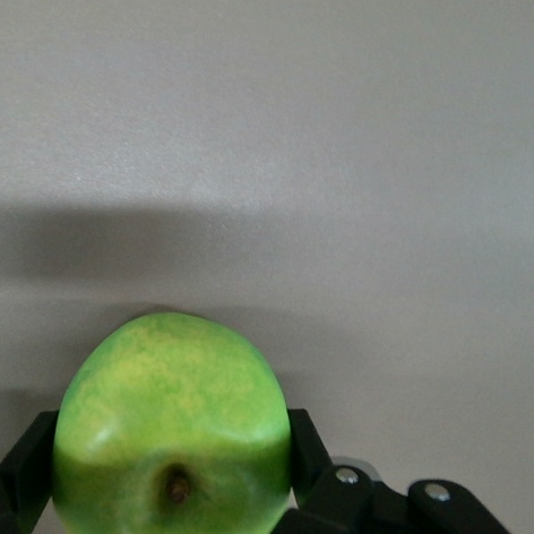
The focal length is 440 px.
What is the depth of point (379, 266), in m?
0.191
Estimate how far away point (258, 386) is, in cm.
13.3
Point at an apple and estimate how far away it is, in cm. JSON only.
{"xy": [173, 432], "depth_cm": 11.9}
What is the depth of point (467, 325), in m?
0.199
